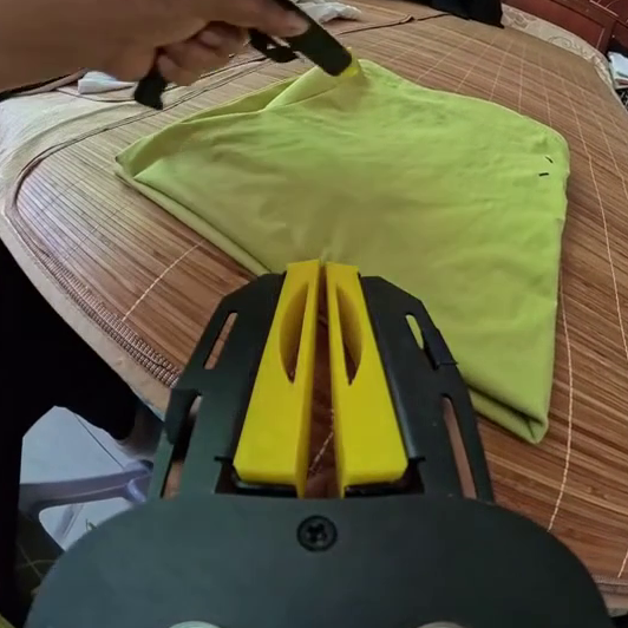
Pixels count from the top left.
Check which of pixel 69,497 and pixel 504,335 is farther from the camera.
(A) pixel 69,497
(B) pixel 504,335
(A)
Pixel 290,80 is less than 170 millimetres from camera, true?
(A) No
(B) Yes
(A)
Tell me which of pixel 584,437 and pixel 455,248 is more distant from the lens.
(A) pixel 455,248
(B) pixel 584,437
(A)
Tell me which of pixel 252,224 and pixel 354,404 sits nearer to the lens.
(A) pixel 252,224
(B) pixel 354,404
(B)
